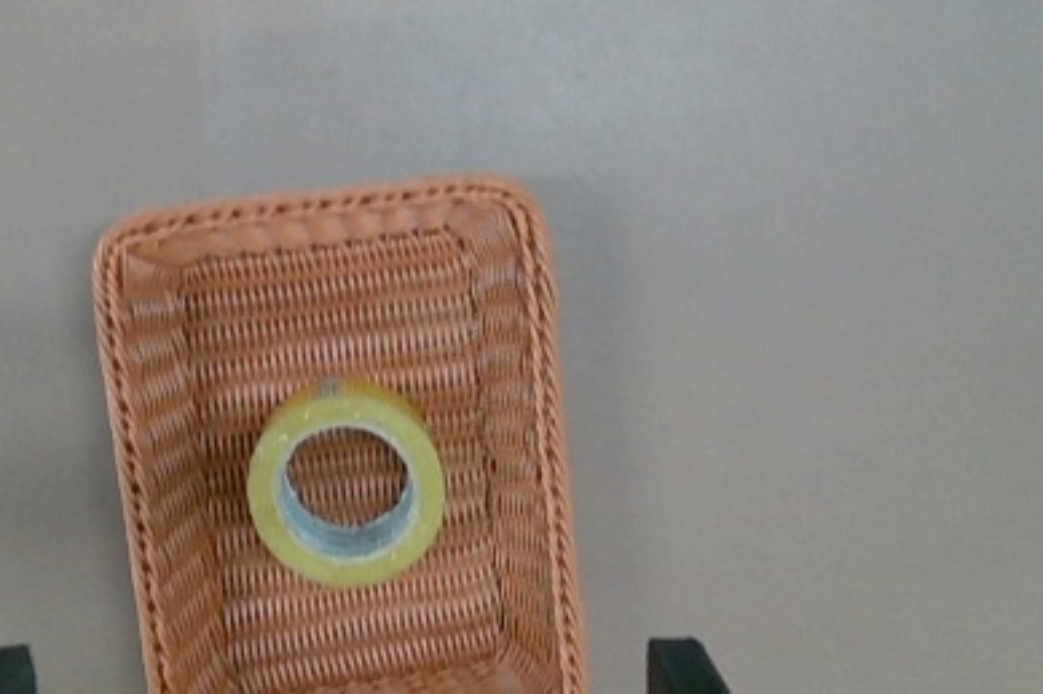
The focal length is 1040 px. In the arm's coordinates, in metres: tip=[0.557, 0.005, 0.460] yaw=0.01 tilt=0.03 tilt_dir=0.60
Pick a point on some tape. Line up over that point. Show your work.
Tape: at (331, 553)
Spot straight below the gripper: (369, 305)
Error right in the picture ≈ -0.023 m
Error up in the picture ≈ -0.138 m
Picture right, in the arm's axes = (cos(yaw), sin(yaw)) = (cos(0.01), sin(0.01)) = (1.000, 0.010)
Picture up, in the arm's axes = (-sin(yaw), cos(yaw)) = (-0.010, 1.000)
Move = error right × picture right + error up × picture up = -0.023 × (1.000, 0.010) + (-0.138) × (-0.010, 1.000) = (-0.022, -0.138) m
Goal = tip + move = (0.557, 0.005) + (-0.022, -0.138) = (0.535, -0.133) m
Distance to move = √((-0.022)² + (-0.138)²) = 0.140 m
Already lined up (within 0.02 m)? 0.140 ≥ 0.02, so no
